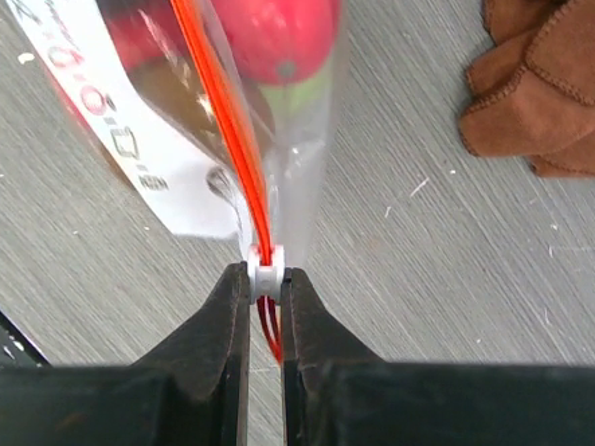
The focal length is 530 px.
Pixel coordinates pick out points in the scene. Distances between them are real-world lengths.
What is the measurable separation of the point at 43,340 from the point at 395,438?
0.355 metres

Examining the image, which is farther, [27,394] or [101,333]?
[101,333]

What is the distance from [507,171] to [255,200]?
0.911ft

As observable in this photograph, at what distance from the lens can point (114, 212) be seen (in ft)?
1.076

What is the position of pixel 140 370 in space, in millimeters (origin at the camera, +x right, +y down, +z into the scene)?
(-12, 11, 40)

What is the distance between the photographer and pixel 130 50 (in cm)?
14.7

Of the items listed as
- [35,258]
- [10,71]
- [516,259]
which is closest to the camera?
[10,71]

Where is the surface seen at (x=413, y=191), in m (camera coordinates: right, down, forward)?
(0.077, -0.021, 0.356)

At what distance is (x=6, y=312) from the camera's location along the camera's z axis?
12.96 inches

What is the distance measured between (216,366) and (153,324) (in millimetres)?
284

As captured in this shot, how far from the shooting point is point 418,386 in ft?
0.112

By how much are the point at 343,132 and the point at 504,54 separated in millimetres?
108

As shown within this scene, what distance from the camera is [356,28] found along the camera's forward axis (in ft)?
1.078

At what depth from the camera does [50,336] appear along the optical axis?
1.106 ft

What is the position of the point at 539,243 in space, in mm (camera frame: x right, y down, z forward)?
(170, 15, 378)

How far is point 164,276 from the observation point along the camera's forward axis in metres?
0.341

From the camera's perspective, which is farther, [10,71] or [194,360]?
[10,71]

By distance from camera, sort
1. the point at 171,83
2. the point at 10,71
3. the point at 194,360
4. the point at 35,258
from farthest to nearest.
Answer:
1. the point at 35,258
2. the point at 10,71
3. the point at 171,83
4. the point at 194,360

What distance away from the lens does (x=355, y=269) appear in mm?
361

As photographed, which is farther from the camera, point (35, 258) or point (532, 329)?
point (532, 329)

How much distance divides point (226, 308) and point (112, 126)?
0.287 feet

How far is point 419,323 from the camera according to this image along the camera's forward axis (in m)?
0.377

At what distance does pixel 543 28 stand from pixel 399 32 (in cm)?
8.2
